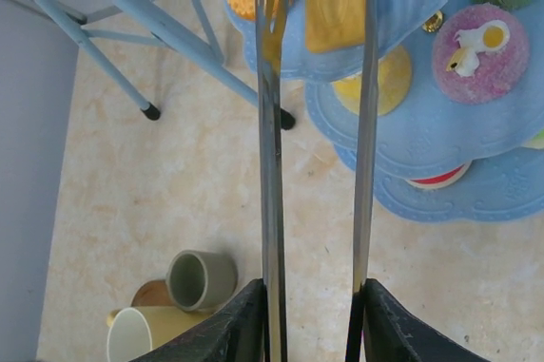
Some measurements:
- If the arm on the image's left takes whichever of the two is further left, which does it take, the yellow mug at <143, 327> or the top tier at <319, 62>?
- the yellow mug
- If the top tier at <319, 62> rolls and bumps the yellow mug at <143, 327>, does the yellow mug at <143, 327> get pushed left or right as the camera sees it?
- left
- To extend this photo's scene beyond the yellow cake at <395, 75>, continuing away from the gripper, should I add canvas on the left or right edge?
- right
